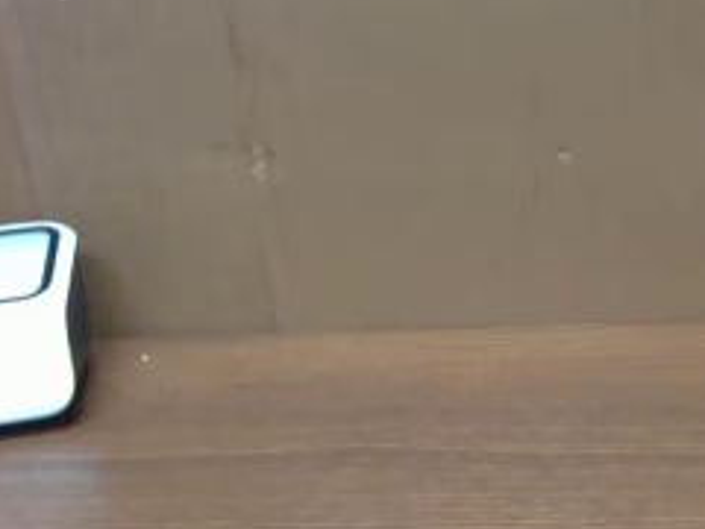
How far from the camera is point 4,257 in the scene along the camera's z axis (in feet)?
1.974

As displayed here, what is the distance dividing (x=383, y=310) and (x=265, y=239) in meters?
0.090

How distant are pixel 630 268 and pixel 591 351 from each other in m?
0.066

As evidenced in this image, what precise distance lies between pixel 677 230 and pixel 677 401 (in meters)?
0.130

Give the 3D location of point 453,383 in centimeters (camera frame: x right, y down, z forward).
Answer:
(6.1, 7.1, 56.3)

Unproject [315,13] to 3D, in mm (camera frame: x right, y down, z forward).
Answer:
(-18, -147, 590)

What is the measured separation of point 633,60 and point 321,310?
0.259 meters

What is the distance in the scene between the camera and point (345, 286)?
25.54 inches

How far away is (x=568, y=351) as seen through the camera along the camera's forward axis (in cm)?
58.6

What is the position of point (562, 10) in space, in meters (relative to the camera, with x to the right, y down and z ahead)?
(0.125, -0.149, 0.563)

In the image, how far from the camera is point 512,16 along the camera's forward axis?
1.867 ft

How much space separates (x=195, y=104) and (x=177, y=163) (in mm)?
40

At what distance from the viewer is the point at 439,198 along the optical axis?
0.616 m

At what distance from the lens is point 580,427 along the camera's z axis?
49.6 centimetres

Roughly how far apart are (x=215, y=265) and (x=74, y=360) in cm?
12.4

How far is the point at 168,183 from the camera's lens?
645 mm

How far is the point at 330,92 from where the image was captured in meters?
0.605

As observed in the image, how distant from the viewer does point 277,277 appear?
655 mm
